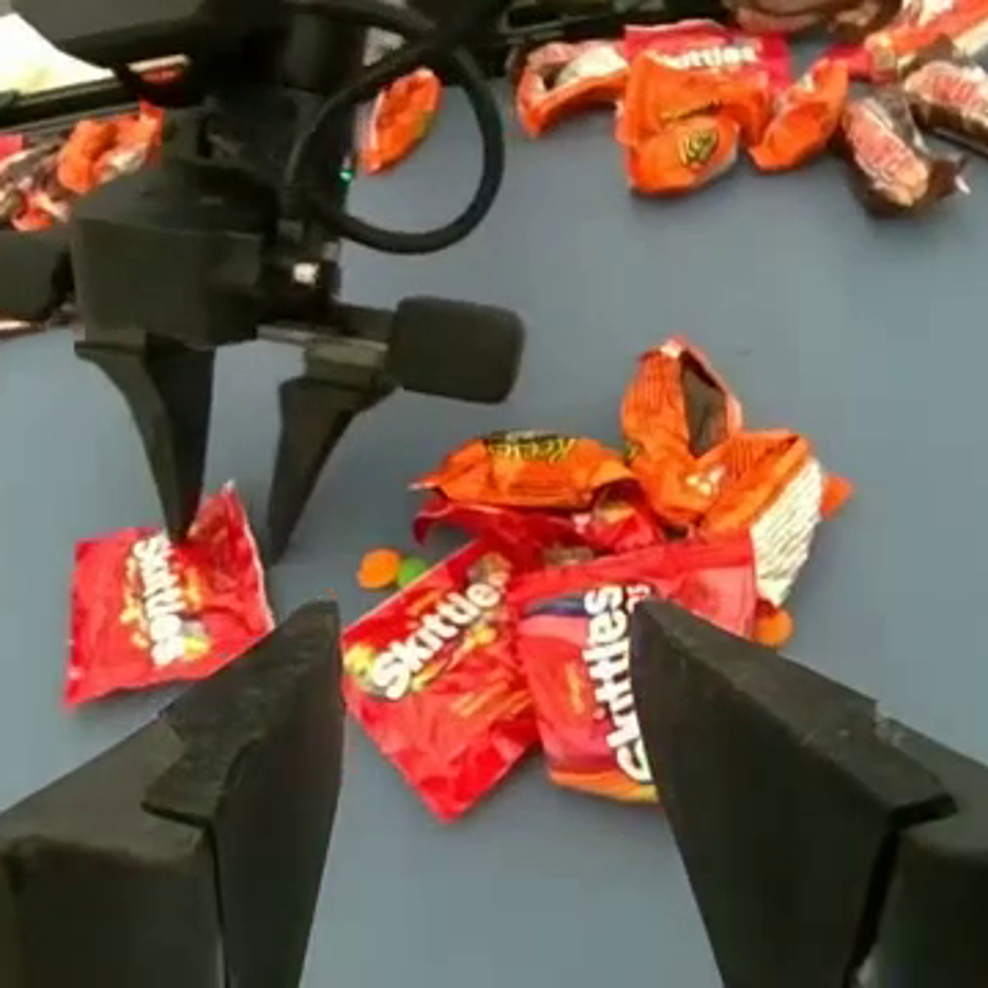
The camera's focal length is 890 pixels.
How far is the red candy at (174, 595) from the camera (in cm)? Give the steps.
Real span ≈ 6.9 cm
Edge pixels: (73, 629), (258, 568)
Apparent span = √((258 − 73)² + (629 − 568)²) = 195 px
Depth = focal length × real span ÷ apparent span = 890 × 6.9 ÷ 195 = 31.5 cm
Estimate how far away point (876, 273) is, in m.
0.36
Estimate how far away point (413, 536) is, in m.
0.32
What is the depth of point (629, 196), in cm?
43.0
